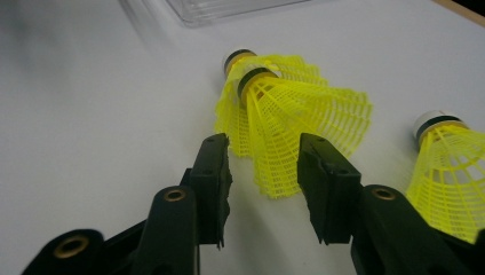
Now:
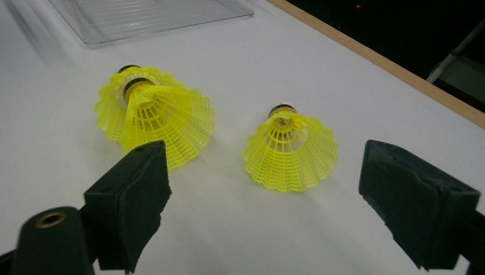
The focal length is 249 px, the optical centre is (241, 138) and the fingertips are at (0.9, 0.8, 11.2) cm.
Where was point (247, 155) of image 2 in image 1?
[412, 190]
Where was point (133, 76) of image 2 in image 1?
[252, 65]
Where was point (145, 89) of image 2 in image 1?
[280, 86]
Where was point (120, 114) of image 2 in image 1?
[239, 114]
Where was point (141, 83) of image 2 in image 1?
[263, 74]
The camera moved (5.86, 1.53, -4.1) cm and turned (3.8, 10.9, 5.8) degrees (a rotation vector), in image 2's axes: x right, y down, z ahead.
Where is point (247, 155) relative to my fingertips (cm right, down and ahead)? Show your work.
Same point in image 1: (412, 190)
Lens distortion: small
Without the rotation = (412, 190) rotated by (-3.8, -10.9, -5.8) degrees = (356, 187)
Parallax in x = 356 - 247 = 109 px
Pixels from centre = 356 - 241 = 115 px
Depth = (focal length * move right - pixels from centre * move ahead) / parallax = (249 * 5.86 - 115 * (-4.1)) / 109 = (1459.14 - (-471.5)) / 109 = 1930.64 / 109 = 17.7 cm
Right of the camera = (x - centre x) * depth / focal length = (247 - 241) * 17.7 / 249 = 0.4 cm
Down from the camera = (y - centre y) * depth / focal length = (155 - 138) * 17.7 / 249 = 1.2 cm
From the fingertips = (right, down, depth) - fingertips = (0.4, 1.2, 17.7) - (0.9, 0.8, 11.2) = (-0.5, 0.4, 6.5) cm
Between the fingers? no
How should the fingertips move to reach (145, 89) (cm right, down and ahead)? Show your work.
Same point in image 1: (280, 86)
Lens distortion: small
Without the rotation = (280, 86) rotated by (-3.8, -10.9, -5.8) degrees = (228, 102)
Parallax in x = 228 - 145 = 83 px
Pixels from centre = 228 - 241 = -13 px
Depth = (focal length * move right - pixels from centre * move ahead) / parallax = (249 * 5.86 - (-13) * (-4.1)) / 83 = (1459.14 - 53.3) / 83 = 1405.84 / 83 = 16.9 cm
Right of the camera = (x - centre x) * depth / focal length = (145 - 241) * 16.9 / 249 = -6.5 cm
Down from the camera = (y - centre y) * depth / focal length = (89 - 138) * 16.9 / 249 = -3.3 cm
From the fingertips = (right, down, depth) - fingertips = (-6.5, -3.3, 16.9) - (0.9, 0.8, 11.2) = (-7.4, -4.1, 5.7) cm
Between the fingers? no
